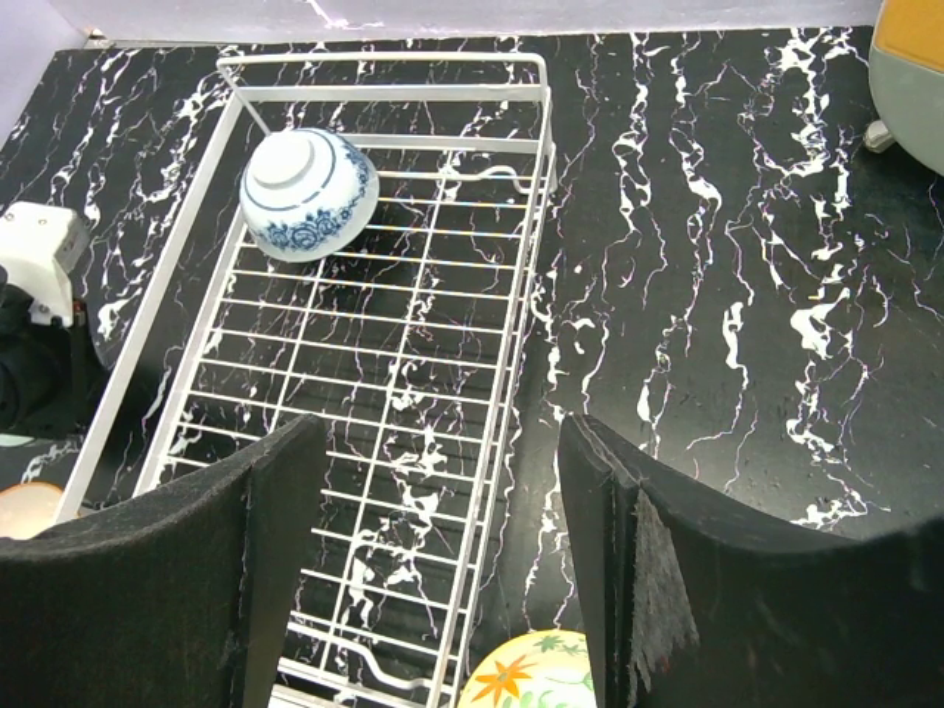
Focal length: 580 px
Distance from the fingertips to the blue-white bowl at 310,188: 33.5 centimetres.
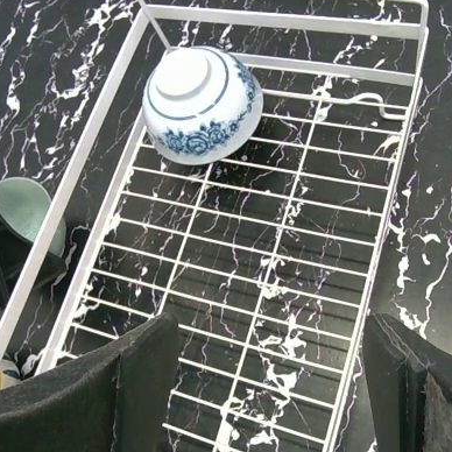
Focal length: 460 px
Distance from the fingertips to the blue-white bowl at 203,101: 29.5 centimetres.
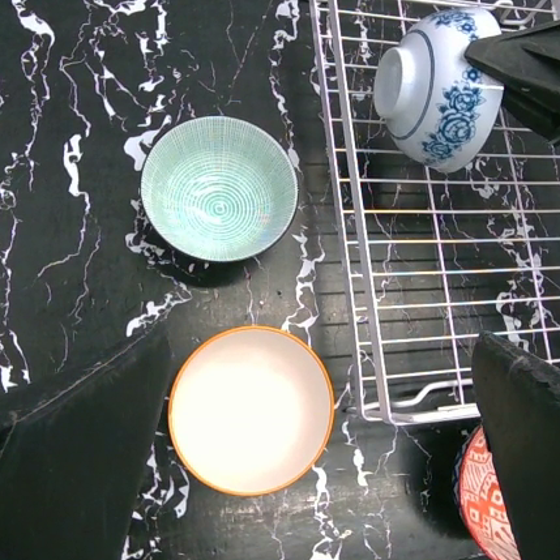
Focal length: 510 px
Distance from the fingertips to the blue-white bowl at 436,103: 23.5 centimetres.
